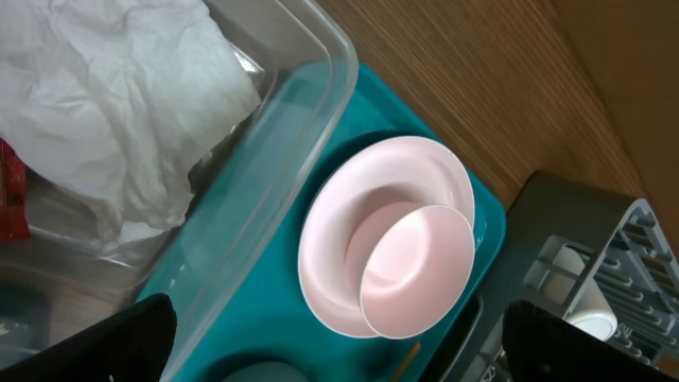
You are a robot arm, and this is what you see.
To grasp the pink bowl located at (418, 268), the jaws have to slide right.
The approach-axis offset between the TCP and the pink bowl located at (418, 268) is 205 mm.
